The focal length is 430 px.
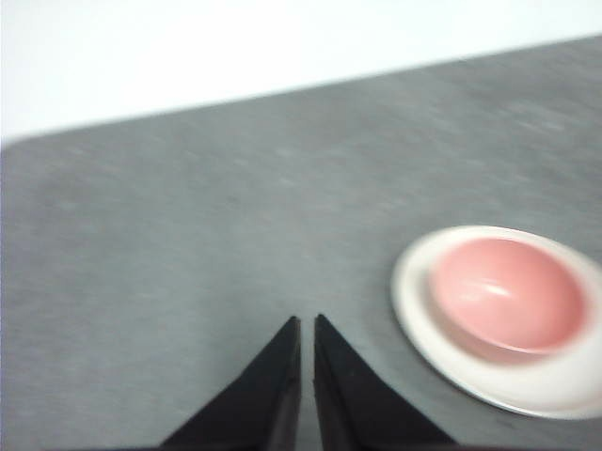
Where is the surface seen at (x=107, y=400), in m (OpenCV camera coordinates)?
(-0.168, 0.147, 0.360)

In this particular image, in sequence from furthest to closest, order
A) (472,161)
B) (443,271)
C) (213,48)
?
(213,48) > (472,161) > (443,271)

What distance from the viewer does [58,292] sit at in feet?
1.48

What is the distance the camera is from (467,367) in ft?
1.18

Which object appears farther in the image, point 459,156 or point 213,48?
point 213,48

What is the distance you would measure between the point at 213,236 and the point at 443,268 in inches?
10.35

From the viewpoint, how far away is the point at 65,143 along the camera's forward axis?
2.240 feet

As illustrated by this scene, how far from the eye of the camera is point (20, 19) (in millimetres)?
593

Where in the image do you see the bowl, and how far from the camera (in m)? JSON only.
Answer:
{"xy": [509, 294], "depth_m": 0.413}

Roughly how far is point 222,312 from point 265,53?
489 mm

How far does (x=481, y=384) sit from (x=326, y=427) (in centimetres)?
29.6

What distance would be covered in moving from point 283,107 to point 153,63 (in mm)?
218

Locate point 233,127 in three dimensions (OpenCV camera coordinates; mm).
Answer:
(-121, -161, 696)

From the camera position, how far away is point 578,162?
58.2cm

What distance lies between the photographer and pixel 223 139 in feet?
2.20

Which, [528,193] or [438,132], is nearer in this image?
[528,193]

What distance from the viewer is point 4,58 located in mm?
618

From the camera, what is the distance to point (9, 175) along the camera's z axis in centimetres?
62.4
